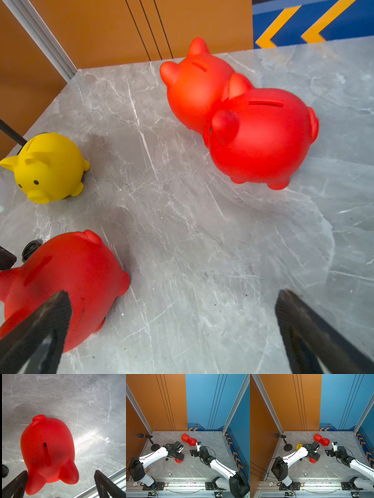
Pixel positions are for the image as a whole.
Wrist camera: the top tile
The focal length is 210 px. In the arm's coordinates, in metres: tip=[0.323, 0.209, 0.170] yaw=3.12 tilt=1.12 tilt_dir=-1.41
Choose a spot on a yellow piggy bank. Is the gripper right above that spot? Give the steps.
Yellow piggy bank: pixel (48, 167)
Where the gripper would land: (227, 326)
Offset right in the image ≈ -0.234 m
Offset up in the image ≈ 0.193 m
Image right, in the arm's axes = (cos(yaw), sin(yaw)) = (cos(3.12), sin(3.12)) = (-1.000, 0.022)
Image up, in the arm's axes = (-sin(yaw), cos(yaw)) = (-0.022, -1.000)
Move = offset right * image right + offset up * image up = -0.234 * (-1.000, 0.022) + 0.193 * (-0.022, -1.000) = (0.230, -0.198) m
Target = tip + move = (0.323, 0.209) + (0.230, -0.198) = (0.553, 0.011) m
Distance to move = sqrt(0.230^2 + (-0.198)^2) = 0.303 m
Lined up (within 0.02 m)? 0.303 >= 0.02, so no
